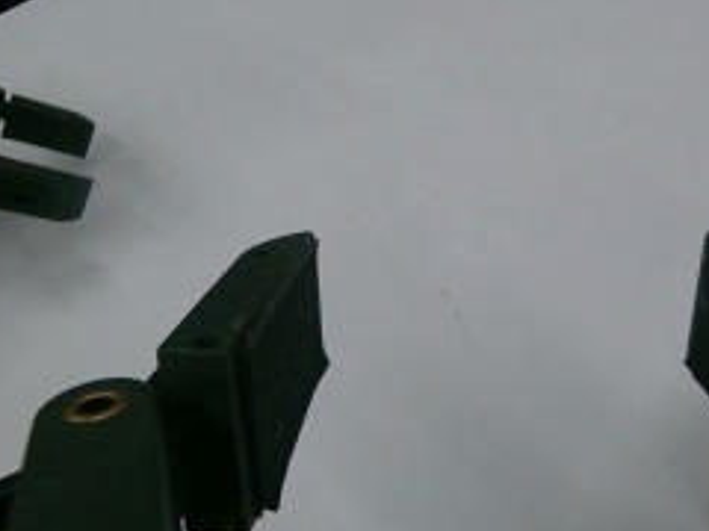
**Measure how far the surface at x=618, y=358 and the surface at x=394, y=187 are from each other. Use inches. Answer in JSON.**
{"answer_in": 5.6}

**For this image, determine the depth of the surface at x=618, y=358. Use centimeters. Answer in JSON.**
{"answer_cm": 24.6}

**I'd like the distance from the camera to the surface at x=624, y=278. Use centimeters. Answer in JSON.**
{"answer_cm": 26.7}

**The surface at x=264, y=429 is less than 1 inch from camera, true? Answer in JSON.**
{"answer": false}

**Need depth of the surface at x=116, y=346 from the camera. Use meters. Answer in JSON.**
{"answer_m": 0.307}

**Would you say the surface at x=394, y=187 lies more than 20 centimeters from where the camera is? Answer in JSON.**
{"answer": true}

